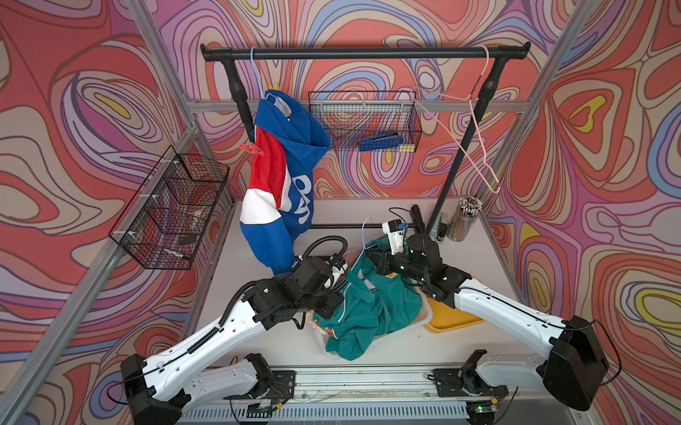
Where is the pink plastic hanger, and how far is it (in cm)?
(452, 111), 96.7 cm
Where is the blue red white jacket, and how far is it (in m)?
(272, 213), 0.574 m
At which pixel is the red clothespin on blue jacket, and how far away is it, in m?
(254, 149), 0.539 m
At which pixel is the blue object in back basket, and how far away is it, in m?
(395, 140), 0.881 m
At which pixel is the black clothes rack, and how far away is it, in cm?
(230, 56), 52.4 cm
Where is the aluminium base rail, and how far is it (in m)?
(296, 396), 0.743 m
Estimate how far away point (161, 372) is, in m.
0.40
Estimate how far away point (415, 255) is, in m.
0.60
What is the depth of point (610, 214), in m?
0.64
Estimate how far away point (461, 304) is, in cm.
55.2
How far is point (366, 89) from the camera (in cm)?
89.9
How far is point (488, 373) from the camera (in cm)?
61.3
